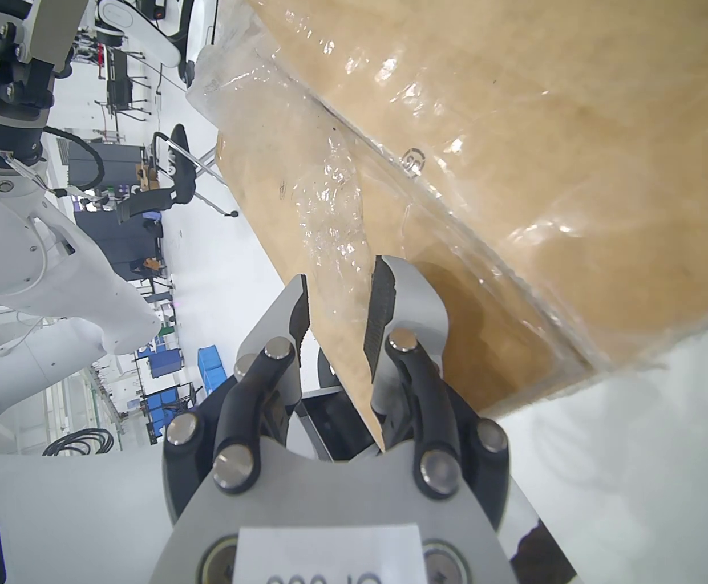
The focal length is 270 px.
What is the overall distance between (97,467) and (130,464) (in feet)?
0.13

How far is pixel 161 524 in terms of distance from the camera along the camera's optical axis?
0.985ft

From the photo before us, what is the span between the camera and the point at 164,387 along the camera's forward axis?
5.21 meters

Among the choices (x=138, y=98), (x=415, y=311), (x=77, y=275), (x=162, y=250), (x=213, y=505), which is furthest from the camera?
(x=162, y=250)

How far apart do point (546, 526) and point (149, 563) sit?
40.7cm

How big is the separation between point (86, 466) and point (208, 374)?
11.034ft

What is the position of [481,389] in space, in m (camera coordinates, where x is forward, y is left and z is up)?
(0.117, -0.053, -0.042)

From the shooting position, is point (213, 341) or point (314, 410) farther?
point (213, 341)

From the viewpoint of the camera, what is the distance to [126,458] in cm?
36.4

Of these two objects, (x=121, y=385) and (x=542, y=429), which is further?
(x=121, y=385)

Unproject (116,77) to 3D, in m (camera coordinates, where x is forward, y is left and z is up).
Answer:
(3.635, 3.587, 3.233)

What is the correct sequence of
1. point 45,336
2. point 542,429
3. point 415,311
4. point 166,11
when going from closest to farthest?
1. point 415,311
2. point 542,429
3. point 45,336
4. point 166,11

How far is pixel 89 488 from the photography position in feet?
0.97

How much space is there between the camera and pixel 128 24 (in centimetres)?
124.3

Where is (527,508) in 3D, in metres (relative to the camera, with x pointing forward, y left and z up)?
(0.274, -0.177, -0.222)

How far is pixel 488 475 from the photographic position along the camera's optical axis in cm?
6.3

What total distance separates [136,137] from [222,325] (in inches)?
163.57

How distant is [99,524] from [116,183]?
5.53 metres

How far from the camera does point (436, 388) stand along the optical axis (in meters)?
0.07

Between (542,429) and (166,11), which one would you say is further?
(166,11)

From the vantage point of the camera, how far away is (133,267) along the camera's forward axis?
15.989 ft

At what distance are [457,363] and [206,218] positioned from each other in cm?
335.1

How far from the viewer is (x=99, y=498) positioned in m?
0.29
